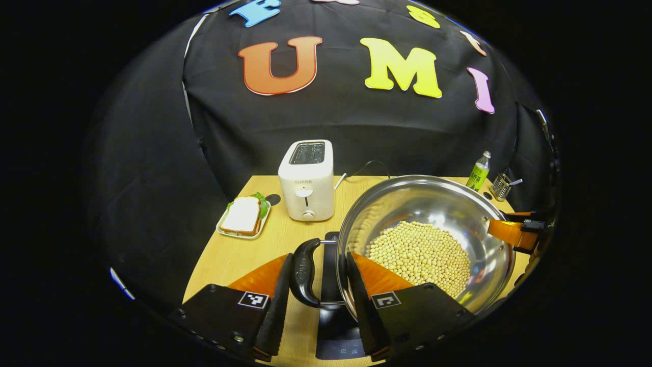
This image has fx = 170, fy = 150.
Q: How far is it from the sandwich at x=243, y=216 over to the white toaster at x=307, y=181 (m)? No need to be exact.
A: 0.21 meters
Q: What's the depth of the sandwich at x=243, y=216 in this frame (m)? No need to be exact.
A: 0.39 meters
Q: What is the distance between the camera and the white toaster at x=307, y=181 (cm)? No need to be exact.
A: 34 centimeters
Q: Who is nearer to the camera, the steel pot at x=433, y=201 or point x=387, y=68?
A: the steel pot at x=433, y=201
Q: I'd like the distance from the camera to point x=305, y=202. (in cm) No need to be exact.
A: 37 centimeters
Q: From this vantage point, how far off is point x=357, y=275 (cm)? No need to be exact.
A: 10 centimeters
